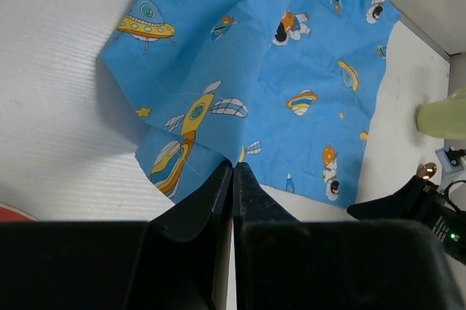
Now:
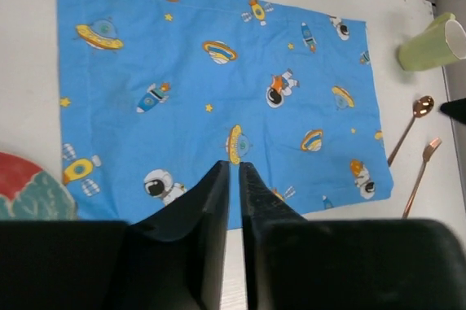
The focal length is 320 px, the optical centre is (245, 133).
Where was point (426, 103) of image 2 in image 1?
[430, 170]
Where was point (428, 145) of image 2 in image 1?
hidden
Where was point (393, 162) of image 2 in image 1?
hidden
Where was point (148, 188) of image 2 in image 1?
hidden
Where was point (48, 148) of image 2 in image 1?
[29, 191]
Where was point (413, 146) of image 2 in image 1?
hidden
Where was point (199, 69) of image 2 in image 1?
hidden
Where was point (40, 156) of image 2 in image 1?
[14, 203]
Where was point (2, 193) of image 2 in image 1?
out of view
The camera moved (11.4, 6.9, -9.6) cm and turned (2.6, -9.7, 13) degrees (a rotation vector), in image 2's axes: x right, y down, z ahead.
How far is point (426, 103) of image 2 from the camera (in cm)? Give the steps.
Same point in image 1: (430, 170)
Lens distortion: small
Corrected for the turn = (430, 170) rotated by (-2.6, 9.7, -13) degrees = (518, 135)
Disparity in x = 518 - 426 = 92 px
Pixels from centre = 518 - 245 = 273 px
Depth = (focal length * move right - pixels from centre * move ahead) / disparity = (320 * 11.4 - 273 * (-9.6)) / 92 = (3648 - (-2620.8)) / 92 = 6268.8 / 92 = 68.1 cm
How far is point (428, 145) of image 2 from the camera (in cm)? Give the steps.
Same point in image 1: hidden, so can't triangulate
Estimated depth: about 70.0 cm
